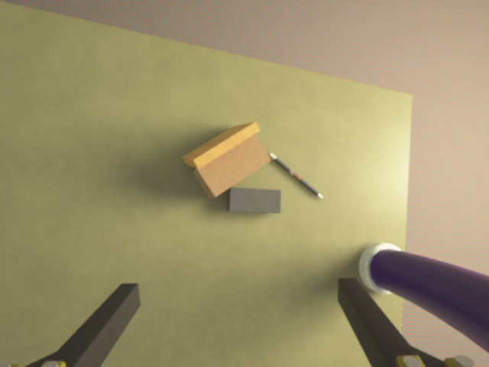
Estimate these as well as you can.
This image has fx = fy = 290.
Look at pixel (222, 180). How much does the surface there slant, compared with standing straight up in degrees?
90
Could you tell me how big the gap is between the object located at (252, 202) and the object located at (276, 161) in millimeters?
40
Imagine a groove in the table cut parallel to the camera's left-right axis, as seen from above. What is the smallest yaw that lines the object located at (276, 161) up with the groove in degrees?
38
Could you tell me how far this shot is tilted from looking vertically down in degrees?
14
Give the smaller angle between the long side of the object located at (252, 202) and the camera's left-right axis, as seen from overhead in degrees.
2
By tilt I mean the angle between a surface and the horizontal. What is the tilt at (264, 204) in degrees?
0
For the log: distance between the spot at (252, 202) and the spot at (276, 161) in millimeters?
91
